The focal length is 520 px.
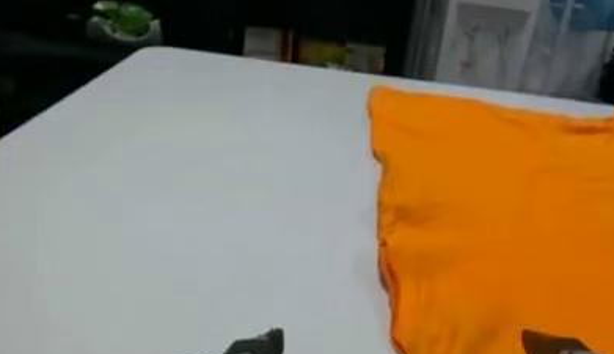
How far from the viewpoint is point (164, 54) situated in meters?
0.67

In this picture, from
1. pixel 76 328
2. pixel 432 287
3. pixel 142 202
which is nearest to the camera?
pixel 76 328

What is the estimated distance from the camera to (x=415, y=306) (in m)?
0.27

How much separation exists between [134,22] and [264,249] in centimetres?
165.4

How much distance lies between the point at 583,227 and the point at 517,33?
1.45m

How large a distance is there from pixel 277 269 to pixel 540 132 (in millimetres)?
368

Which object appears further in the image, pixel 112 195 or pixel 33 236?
pixel 112 195

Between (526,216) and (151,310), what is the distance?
26.3 cm

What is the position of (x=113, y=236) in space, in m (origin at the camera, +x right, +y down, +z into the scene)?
(-0.112, 0.036, 0.320)

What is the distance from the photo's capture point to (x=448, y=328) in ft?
0.82

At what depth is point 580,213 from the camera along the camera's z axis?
376 mm

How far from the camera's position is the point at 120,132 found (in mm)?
454

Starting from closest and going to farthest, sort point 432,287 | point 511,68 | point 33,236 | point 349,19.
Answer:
1. point 432,287
2. point 33,236
3. point 511,68
4. point 349,19

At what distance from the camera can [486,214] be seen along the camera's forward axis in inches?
14.28

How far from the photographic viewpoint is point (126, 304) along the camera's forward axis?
0.27 m

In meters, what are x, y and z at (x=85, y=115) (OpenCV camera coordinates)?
(-0.188, -0.051, 0.479)

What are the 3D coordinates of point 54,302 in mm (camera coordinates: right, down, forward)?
(-122, 62, 266)

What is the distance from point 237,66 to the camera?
65.4 centimetres

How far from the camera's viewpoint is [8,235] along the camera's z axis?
316 millimetres

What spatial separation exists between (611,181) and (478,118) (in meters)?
0.16

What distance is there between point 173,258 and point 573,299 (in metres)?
0.23

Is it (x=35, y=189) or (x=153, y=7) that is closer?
(x=35, y=189)

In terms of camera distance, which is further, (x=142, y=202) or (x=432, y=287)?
(x=142, y=202)
